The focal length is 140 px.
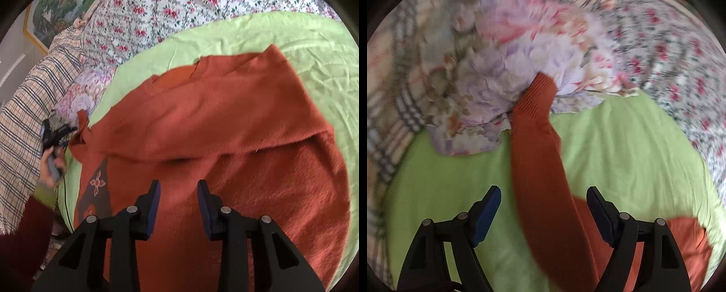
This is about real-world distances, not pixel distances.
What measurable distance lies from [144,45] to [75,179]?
1.773ft

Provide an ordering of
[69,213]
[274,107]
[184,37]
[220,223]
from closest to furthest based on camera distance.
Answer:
1. [220,223]
2. [274,107]
3. [69,213]
4. [184,37]

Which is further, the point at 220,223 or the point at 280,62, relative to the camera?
the point at 280,62

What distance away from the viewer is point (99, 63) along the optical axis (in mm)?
560

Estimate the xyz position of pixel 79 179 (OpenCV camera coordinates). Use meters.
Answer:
(-0.276, 0.089, 0.311)

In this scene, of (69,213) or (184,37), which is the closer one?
(69,213)

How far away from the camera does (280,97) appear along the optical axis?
11.6 centimetres

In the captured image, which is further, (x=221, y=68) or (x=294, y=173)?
(x=221, y=68)

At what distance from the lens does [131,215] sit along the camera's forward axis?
7.0 centimetres

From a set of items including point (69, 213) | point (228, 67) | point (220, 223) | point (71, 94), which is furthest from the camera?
point (71, 94)

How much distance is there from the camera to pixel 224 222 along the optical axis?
69 mm

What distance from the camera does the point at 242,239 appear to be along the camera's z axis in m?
0.053

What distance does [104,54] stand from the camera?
1.621 ft

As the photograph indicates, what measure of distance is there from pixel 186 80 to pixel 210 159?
0.600 ft

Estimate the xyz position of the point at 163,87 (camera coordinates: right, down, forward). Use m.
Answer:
(-0.030, -0.129, 0.277)

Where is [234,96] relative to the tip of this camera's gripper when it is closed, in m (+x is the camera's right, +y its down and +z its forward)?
(0.073, -0.104, 0.032)

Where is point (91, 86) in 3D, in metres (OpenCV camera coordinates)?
(-0.431, -0.307, 0.545)

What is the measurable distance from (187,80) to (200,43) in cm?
15.4

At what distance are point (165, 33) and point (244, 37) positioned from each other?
0.957ft

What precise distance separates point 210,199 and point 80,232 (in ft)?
0.276

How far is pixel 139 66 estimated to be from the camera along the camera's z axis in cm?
42.1

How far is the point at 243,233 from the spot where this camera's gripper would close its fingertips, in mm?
80

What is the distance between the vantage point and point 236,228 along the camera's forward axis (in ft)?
0.199

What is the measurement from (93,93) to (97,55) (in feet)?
0.682

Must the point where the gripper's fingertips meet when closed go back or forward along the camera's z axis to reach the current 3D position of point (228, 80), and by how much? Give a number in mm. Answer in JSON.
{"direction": "forward", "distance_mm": 46}

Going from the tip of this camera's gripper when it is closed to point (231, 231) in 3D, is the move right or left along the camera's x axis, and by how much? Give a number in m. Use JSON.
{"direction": "right", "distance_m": 0.027}

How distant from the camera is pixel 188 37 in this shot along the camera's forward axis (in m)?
0.319
